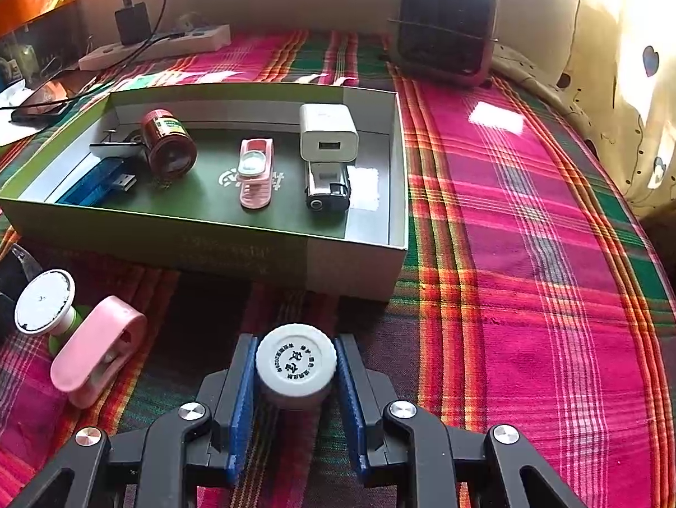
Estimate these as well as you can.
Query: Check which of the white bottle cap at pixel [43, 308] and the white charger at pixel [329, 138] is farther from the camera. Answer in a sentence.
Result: Checking the white bottle cap at pixel [43, 308] against the white charger at pixel [329, 138], the farther from the camera turns out to be the white charger.
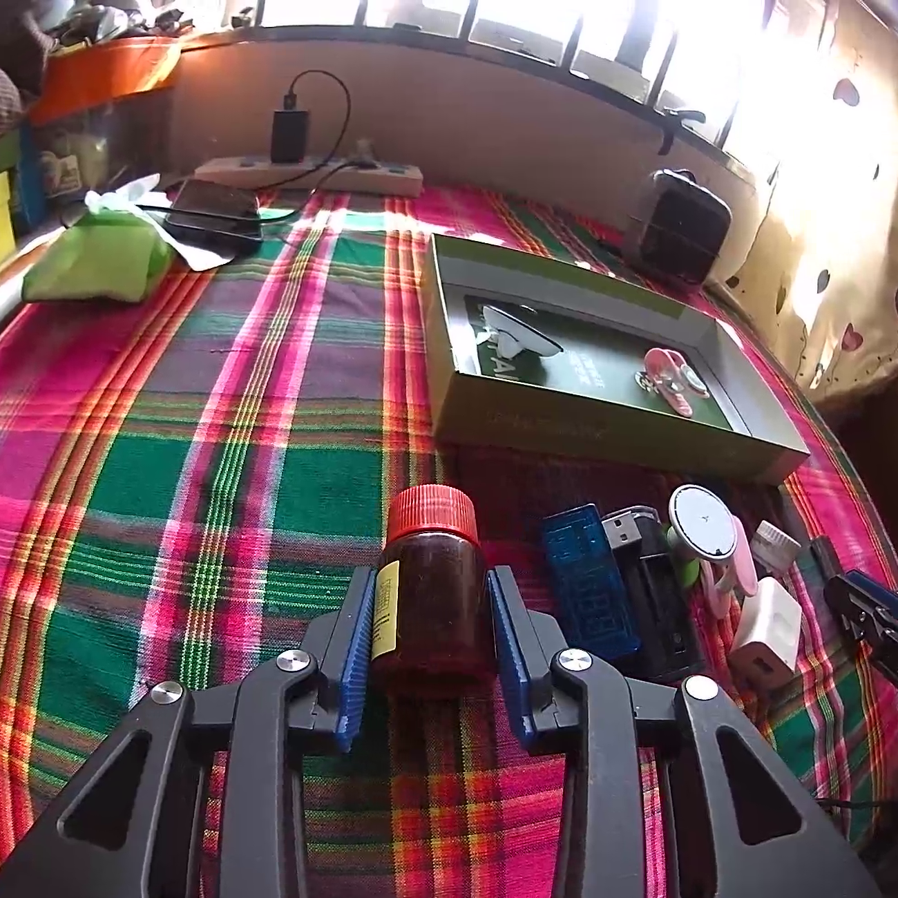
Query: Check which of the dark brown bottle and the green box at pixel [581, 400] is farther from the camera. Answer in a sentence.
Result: Checking the dark brown bottle against the green box at pixel [581, 400], the farther from the camera turns out to be the green box.
